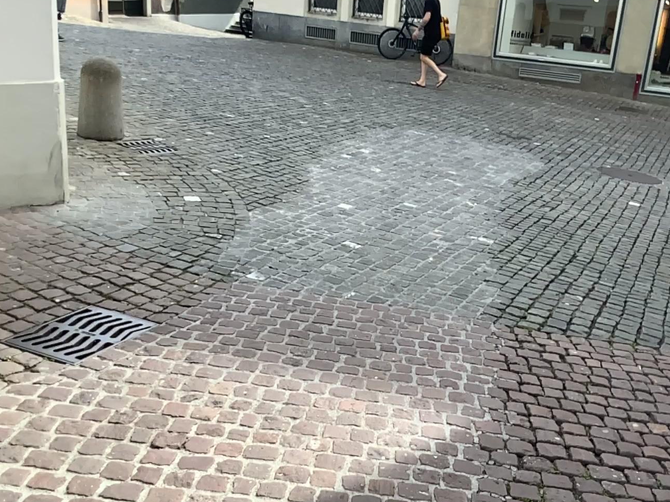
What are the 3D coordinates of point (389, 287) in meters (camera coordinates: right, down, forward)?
(0.30, 0.20, 4.50)

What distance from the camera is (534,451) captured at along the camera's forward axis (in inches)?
115

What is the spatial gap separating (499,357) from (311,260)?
4.71 ft

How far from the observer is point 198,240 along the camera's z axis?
4860mm

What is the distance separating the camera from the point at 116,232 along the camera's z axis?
4.80 metres

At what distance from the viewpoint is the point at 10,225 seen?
4.66 m

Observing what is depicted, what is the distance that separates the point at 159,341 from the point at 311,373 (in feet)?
2.16

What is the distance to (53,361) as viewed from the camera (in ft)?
10.5

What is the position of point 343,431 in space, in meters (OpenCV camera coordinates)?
(0.03, 0.64, 2.91)

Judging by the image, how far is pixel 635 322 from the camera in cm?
440

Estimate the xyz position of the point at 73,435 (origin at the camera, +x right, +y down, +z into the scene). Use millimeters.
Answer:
(-841, 596, 2684)

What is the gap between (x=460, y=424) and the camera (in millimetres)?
3070

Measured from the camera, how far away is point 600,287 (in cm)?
483

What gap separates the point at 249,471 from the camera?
8.54 feet
